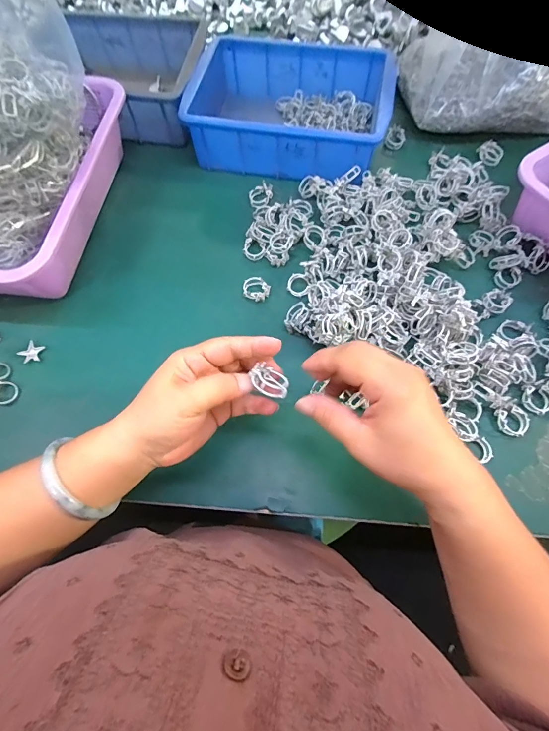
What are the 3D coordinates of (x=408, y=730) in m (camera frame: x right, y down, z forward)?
(0.057, 0.156, 0.151)

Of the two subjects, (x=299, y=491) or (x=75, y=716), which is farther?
(x=299, y=491)

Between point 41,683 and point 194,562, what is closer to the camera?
point 41,683

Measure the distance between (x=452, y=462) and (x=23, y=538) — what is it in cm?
28.7

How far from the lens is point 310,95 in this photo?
0.502 meters

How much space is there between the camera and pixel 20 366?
365mm

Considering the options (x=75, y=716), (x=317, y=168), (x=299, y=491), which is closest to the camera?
(x=75, y=716)

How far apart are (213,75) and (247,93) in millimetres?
84

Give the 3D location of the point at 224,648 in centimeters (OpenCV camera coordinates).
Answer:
(-2.4, 13.8, 17.1)

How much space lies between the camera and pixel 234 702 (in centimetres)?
15.4

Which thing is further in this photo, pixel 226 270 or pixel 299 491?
pixel 226 270

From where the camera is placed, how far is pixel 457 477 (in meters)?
0.213

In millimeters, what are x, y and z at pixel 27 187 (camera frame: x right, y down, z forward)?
(-231, -167, 331)

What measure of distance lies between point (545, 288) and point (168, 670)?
465 millimetres

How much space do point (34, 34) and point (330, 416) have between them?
30.29 inches

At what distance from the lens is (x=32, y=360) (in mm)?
367

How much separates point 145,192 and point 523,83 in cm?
47.5

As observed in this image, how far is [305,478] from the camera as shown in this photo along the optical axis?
324mm

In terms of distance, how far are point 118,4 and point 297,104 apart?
1.237 ft

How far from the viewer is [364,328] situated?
0.338m

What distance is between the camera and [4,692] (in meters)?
0.138

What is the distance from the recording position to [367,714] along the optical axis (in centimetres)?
15.5

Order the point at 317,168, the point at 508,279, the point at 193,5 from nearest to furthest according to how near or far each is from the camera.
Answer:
the point at 508,279, the point at 317,168, the point at 193,5
